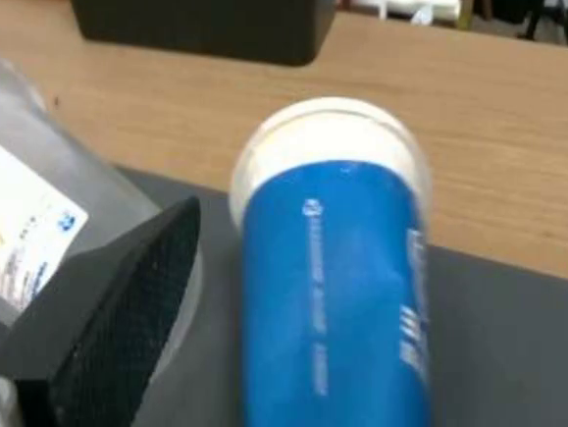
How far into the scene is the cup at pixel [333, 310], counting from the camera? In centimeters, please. 16 cm or so.
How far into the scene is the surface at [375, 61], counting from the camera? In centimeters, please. 41 cm or so.
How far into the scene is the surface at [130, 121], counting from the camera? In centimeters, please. 37 cm or so.
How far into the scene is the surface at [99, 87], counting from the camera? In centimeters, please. 41 cm or so.
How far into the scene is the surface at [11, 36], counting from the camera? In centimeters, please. 47 cm or so.
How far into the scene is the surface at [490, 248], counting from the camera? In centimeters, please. 26 cm or so.
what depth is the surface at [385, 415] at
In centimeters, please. Depth: 15 cm.
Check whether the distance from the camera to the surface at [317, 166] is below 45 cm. Yep.
